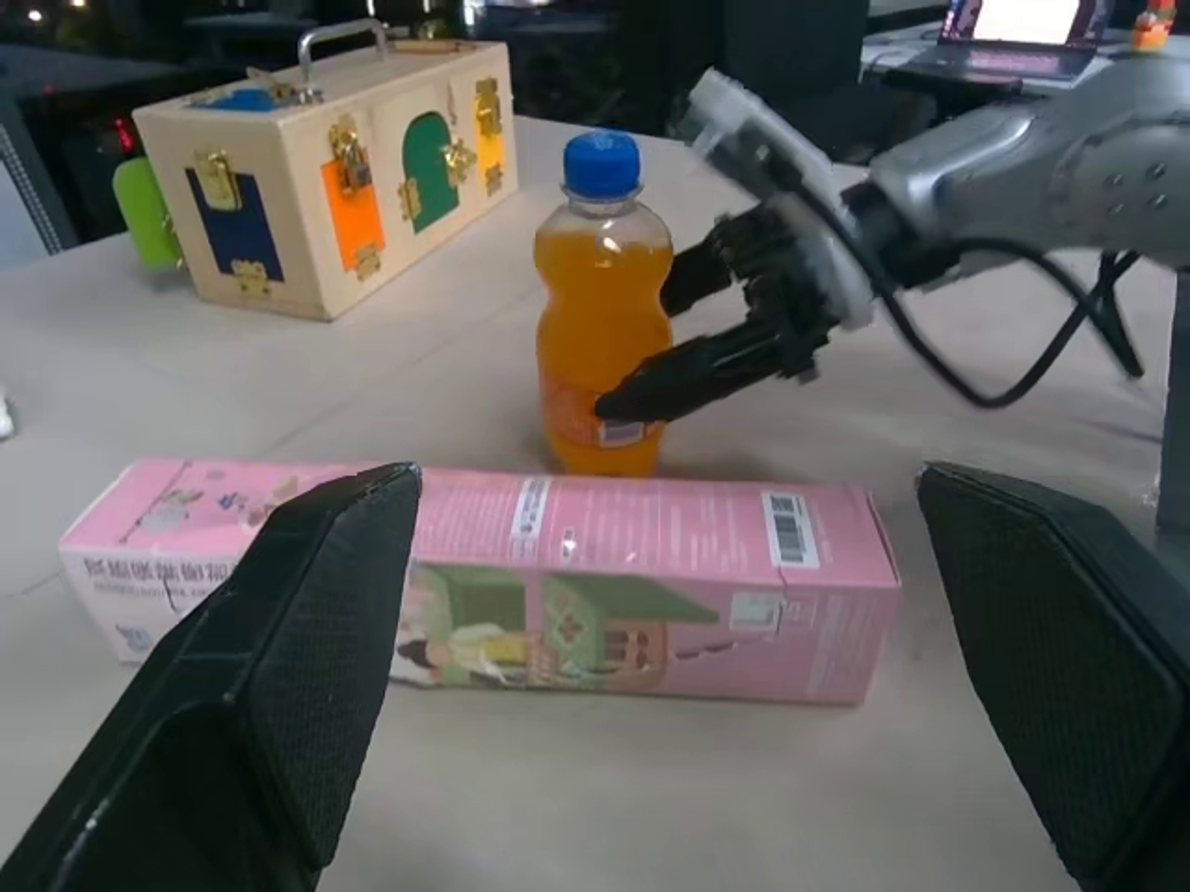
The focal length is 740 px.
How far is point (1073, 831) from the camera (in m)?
0.07
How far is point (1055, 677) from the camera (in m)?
0.07
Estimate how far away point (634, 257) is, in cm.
26.8
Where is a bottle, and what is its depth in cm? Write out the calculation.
Position in the image: (605, 249)
Opposite edges: (547, 303), (659, 303)
Size in pixels = 659 − 547 = 112 px
Actual size ≈ 4.3 cm
Distance = focal length × actual size / size in pixels = 740 × 4.3 / 112 = 28.4 cm
